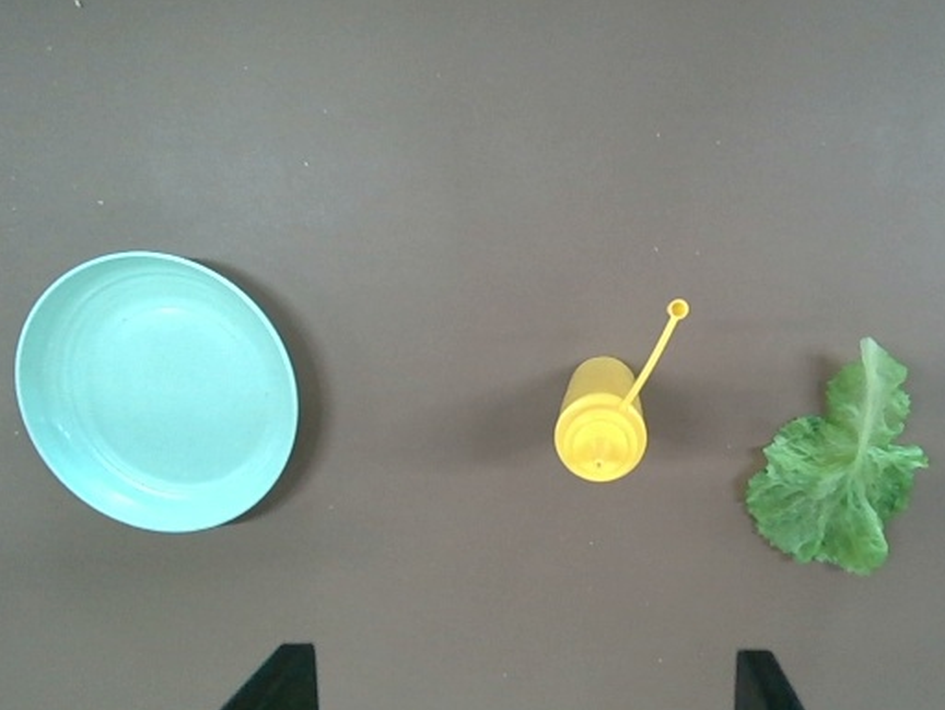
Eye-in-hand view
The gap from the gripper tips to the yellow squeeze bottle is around 19.9 centimeters.
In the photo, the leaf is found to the right of the gripper.
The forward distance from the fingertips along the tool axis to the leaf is 33.2 centimeters.
